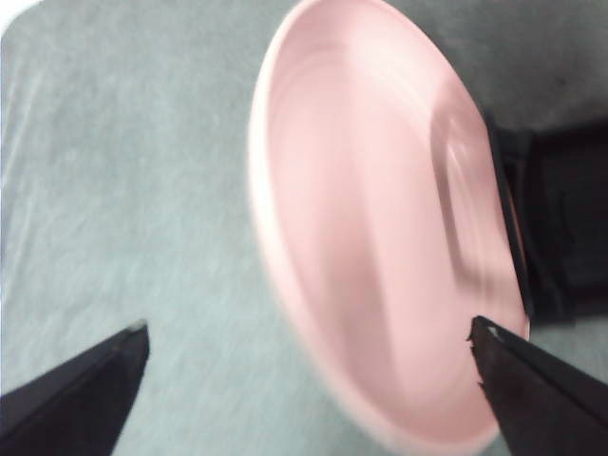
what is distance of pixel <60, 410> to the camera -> About 8.7 centimeters.
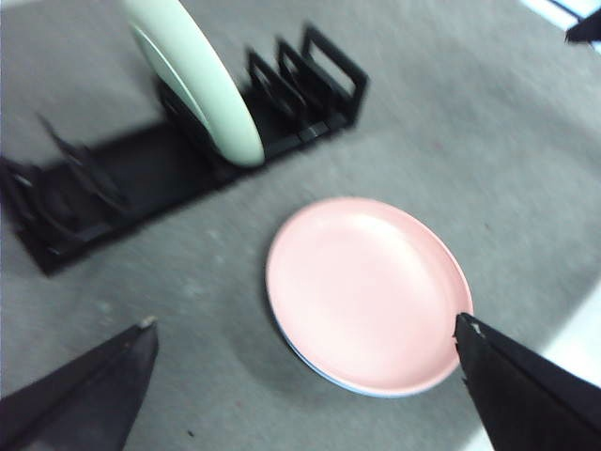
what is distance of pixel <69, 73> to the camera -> About 56.0 centimeters.
